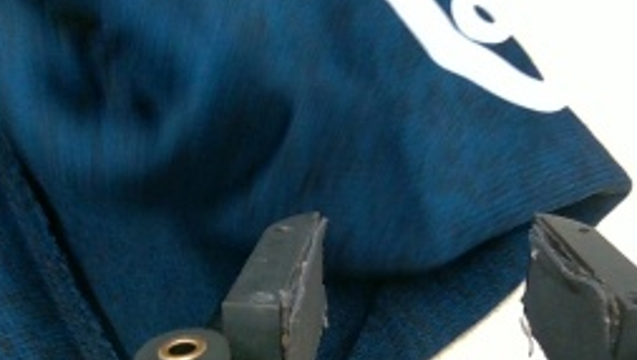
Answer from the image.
How far away does the spot at pixel (96,351) sit from the point where this was shot, in inches? Digits only.
6.7
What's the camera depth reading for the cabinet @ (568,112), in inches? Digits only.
Not visible
How far does the spot at pixel (180,21) lie from the point of view of this shot, in inches? Digits only.
7.7
closer to camera: the folded blue cloth @ (225,84) or the spot at pixel (597,59)?
folded blue cloth @ (225,84)
